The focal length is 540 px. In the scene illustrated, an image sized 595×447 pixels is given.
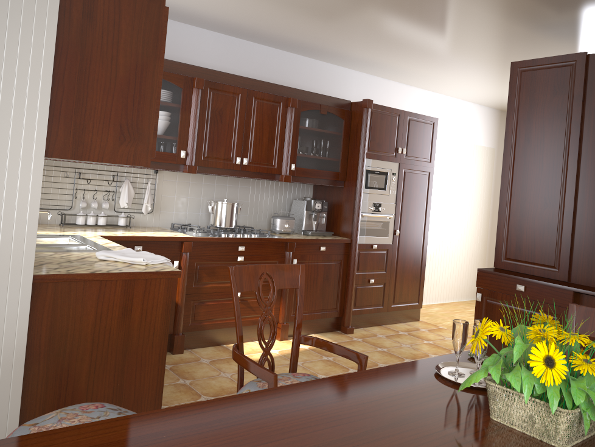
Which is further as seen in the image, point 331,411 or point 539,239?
point 539,239

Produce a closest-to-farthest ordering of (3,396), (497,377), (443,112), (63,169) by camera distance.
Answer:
(497,377), (3,396), (63,169), (443,112)

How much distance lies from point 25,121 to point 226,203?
234 centimetres

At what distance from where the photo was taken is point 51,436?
3.24ft

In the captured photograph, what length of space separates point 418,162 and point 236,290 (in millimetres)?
3685

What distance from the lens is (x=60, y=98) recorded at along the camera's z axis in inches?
80.6

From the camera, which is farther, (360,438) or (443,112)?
(443,112)

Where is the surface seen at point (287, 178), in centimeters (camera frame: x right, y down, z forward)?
(-8, -36, 434)

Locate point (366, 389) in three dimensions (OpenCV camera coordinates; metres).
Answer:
(0.17, 0.40, 1.35)

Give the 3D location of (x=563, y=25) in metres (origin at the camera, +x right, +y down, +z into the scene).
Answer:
(1.75, -1.30, 3.44)

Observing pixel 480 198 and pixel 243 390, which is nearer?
pixel 243 390

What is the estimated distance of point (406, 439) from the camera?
1097 mm

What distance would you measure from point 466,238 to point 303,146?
3.16 meters

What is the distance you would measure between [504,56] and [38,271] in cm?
384

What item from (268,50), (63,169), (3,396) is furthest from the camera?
(268,50)

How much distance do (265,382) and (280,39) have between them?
3.32 meters

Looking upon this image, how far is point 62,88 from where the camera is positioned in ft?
6.72

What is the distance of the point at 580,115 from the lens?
3206 mm

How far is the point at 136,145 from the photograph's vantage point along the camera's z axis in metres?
2.25

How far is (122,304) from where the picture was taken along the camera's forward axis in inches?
89.7

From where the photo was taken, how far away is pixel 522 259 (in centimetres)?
350

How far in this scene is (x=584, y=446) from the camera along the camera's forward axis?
3.75 feet

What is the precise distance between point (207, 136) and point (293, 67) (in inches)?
54.2
